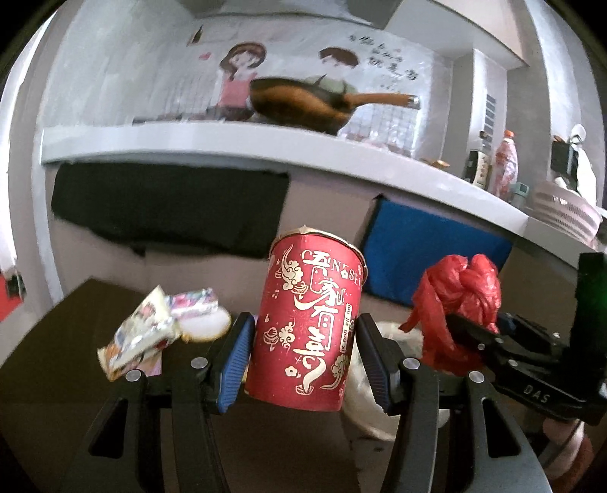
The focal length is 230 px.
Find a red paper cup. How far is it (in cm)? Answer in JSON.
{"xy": [309, 322], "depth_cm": 9.6}
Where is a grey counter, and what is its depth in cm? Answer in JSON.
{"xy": [266, 152], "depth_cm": 33.0}
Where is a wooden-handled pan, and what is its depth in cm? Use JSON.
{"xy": [304, 102], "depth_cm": 45.6}
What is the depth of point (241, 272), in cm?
43.6
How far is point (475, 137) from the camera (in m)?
0.61
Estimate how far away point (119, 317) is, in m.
0.33
